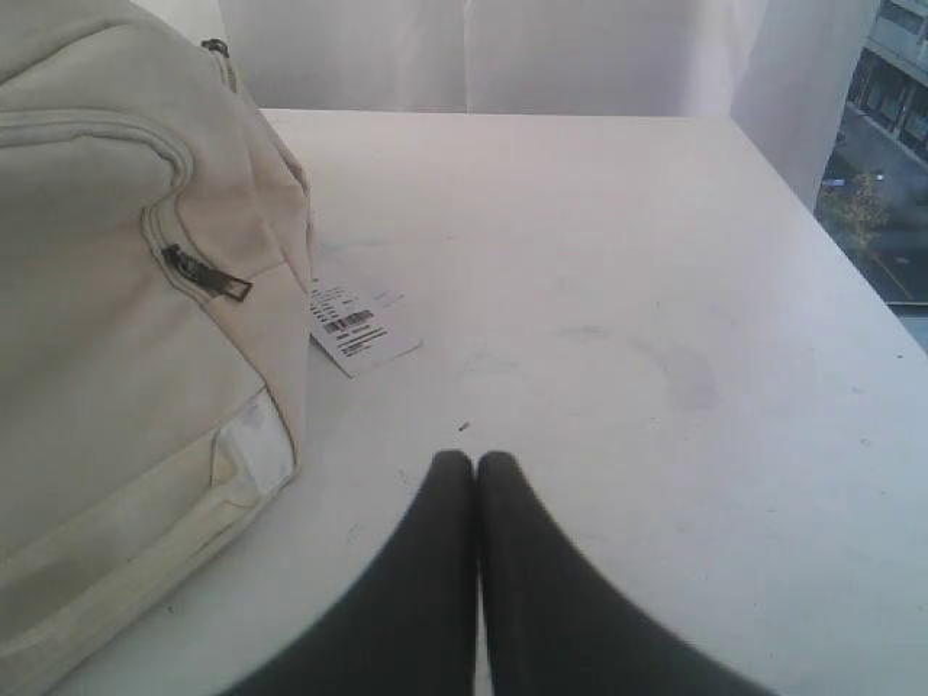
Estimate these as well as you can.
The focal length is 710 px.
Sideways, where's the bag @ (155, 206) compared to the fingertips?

Left by 11.8 cm

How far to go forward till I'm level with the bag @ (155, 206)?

Approx. 17.7 cm

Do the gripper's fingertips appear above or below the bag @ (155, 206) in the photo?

Below

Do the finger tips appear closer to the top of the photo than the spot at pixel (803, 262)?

No

